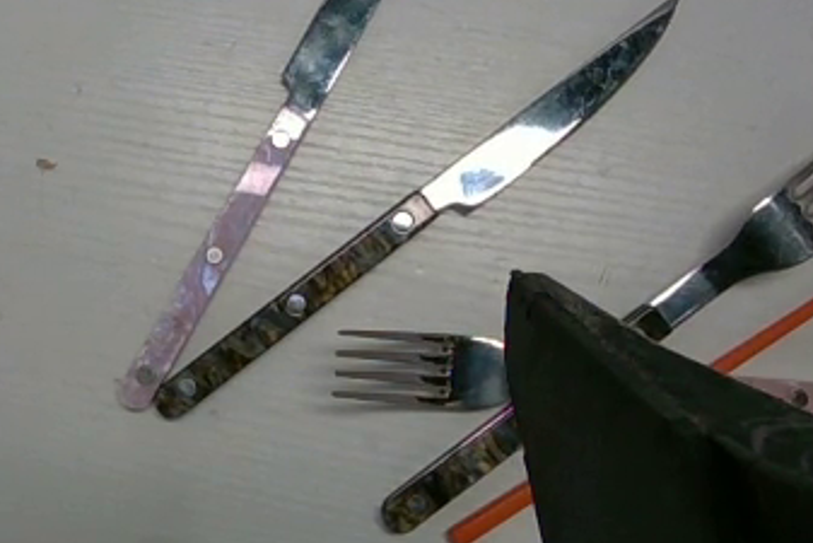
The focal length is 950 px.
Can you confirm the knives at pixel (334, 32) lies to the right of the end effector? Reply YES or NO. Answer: YES
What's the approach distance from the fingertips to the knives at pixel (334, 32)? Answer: 177 millimetres
